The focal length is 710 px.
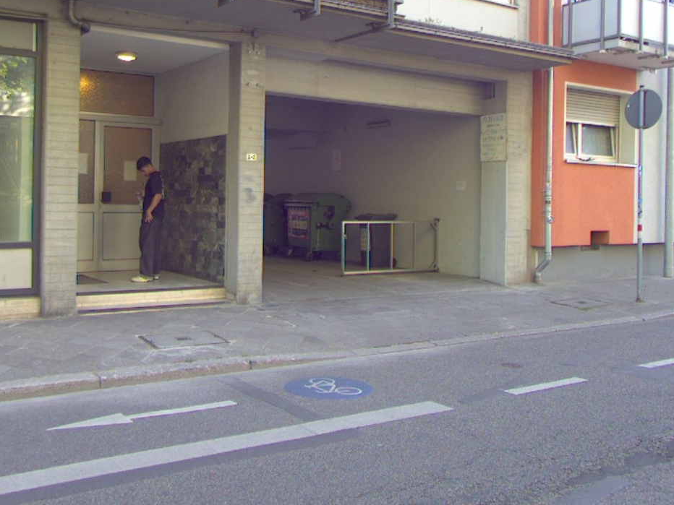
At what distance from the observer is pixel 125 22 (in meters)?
8.21

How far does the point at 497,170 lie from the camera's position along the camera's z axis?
12617mm

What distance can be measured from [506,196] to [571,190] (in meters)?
1.54

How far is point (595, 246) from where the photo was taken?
46.8 feet

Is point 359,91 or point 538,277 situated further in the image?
point 538,277

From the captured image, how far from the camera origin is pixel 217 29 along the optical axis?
8943mm

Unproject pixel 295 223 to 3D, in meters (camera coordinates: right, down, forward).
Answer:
(-0.93, -0.62, 15.67)

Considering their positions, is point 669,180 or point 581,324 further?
point 669,180

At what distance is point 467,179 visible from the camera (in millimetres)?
13370

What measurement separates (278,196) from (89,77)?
6704mm

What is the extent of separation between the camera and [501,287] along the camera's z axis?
38.8ft

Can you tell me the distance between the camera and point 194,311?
8.49m

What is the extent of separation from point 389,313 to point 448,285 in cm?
263

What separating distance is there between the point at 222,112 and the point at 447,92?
4.63 m

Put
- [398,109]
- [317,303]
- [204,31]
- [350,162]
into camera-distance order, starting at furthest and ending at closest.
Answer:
[350,162], [398,109], [317,303], [204,31]

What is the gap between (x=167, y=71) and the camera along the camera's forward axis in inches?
425

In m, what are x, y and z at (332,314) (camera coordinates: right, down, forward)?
(-0.08, 0.73, 8.99)

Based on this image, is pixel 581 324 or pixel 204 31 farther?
pixel 581 324

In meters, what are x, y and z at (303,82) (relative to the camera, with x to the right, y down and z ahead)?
(-0.50, -2.43, 10.51)

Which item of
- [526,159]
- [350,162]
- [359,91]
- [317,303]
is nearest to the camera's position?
[317,303]

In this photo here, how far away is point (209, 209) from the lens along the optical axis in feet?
32.0

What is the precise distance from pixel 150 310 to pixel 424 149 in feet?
24.6

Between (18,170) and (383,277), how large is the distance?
6.14 m
